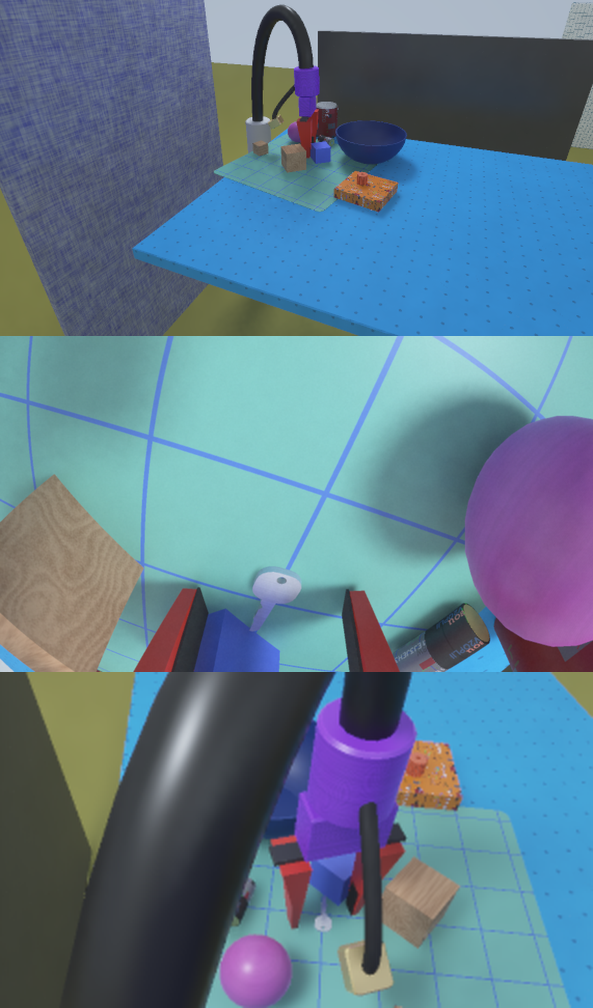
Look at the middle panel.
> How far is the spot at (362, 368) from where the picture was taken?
7.0 centimeters
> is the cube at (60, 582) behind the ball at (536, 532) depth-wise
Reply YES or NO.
YES
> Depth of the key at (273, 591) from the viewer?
11.3 centimeters
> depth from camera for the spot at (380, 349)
6.7 centimeters
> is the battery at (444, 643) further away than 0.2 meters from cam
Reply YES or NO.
NO
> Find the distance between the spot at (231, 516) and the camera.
9.6 centimeters
